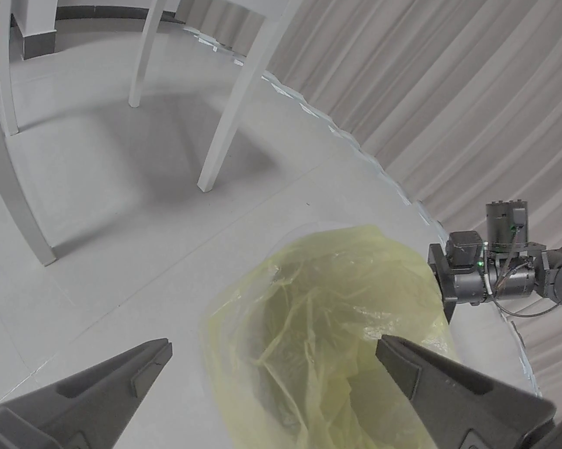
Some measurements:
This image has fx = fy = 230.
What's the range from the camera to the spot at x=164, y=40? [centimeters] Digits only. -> 102.2
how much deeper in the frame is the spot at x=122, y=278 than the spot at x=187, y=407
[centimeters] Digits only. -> 5.6
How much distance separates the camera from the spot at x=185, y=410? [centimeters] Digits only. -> 23.3
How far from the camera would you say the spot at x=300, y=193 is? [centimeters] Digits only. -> 66.8
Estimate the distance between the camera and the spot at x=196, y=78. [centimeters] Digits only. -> 83.7
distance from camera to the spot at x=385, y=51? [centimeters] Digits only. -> 97.1
